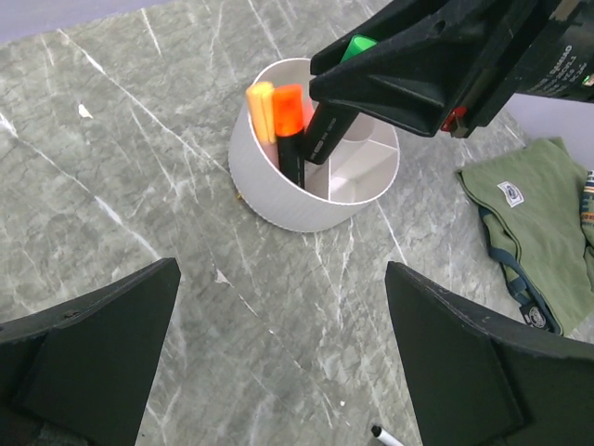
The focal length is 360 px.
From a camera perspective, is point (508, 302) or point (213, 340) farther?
point (508, 302)

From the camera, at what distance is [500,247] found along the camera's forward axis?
47.3 centimetres

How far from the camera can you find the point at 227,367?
0.303m

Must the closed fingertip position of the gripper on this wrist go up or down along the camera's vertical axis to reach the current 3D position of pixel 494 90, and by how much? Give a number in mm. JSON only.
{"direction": "up", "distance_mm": 87}

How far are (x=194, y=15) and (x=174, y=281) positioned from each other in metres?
0.396

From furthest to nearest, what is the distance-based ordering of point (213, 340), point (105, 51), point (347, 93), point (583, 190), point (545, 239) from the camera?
point (583, 190), point (545, 239), point (105, 51), point (213, 340), point (347, 93)

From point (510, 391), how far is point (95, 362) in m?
0.091

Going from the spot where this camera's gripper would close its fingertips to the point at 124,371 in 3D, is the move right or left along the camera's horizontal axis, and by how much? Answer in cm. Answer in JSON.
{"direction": "left", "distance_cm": 4.3}

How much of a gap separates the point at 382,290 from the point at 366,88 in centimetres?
24.2

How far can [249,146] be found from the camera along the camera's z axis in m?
0.293

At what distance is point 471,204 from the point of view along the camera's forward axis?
510 millimetres

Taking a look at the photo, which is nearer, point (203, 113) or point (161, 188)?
point (161, 188)

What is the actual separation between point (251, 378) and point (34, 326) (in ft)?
0.838

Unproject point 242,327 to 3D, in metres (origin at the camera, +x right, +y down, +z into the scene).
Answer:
(-0.047, 0.090, 0.320)

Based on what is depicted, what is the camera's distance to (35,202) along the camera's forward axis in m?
0.288

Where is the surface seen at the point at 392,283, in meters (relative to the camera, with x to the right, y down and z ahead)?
(0.037, 0.023, 0.141)

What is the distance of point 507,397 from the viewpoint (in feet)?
0.210

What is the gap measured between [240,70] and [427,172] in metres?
0.277

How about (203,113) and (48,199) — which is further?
(203,113)

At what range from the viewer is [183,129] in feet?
1.202

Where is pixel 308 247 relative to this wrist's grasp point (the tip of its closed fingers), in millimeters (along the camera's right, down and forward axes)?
(19, 5, 227)

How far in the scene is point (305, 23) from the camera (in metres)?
0.504

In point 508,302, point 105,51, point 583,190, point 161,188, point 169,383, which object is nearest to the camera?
point 169,383

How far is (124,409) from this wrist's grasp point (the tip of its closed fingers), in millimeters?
72

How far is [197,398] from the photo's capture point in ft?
0.938

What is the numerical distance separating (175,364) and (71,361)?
229mm

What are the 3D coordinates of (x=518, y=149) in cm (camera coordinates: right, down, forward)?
(38.1, -13.0, 61.6)
